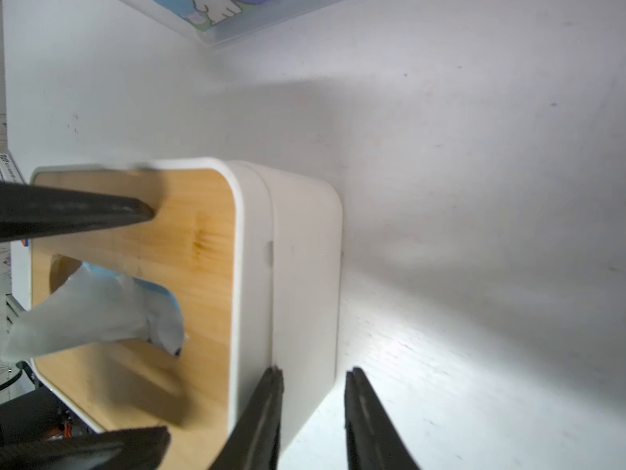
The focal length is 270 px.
forward gap from the gripper tips along the approach axis to the white tissue paper seen at x=104, y=306 ... 3.2 cm.
shift to point the fingers at the white tissue paper seen at x=104, y=306 ... 9.5 cm to the left / 0.3 cm up.
